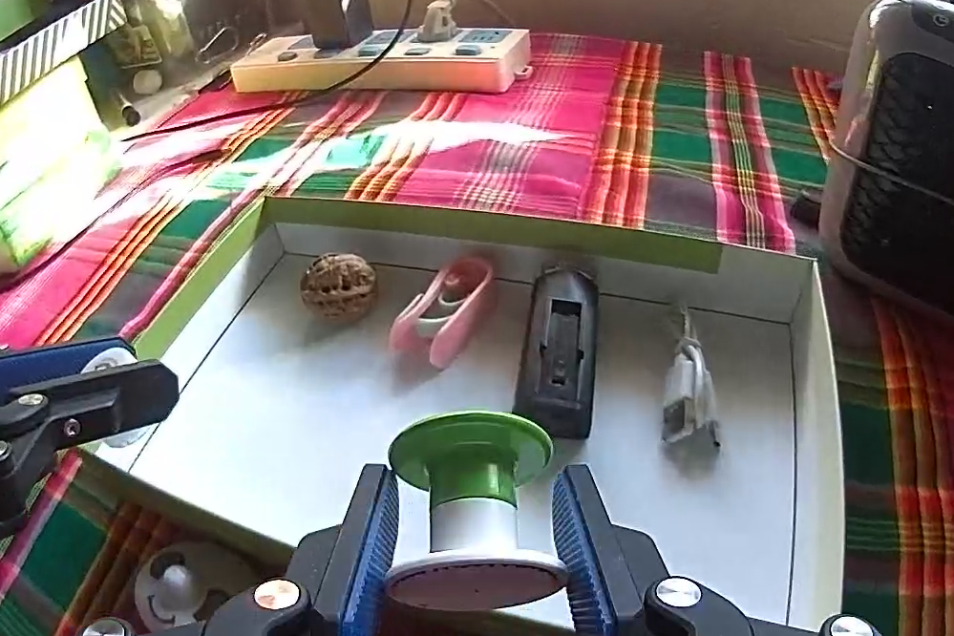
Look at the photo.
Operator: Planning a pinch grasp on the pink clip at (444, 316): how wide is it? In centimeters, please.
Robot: 2.4 cm.
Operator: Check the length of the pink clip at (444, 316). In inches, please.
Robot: 1.7 in.
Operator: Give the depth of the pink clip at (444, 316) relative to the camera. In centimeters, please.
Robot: 22.8 cm.
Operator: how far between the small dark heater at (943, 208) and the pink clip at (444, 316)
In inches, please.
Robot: 8.1 in.
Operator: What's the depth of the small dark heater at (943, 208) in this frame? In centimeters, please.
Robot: 16.9 cm.
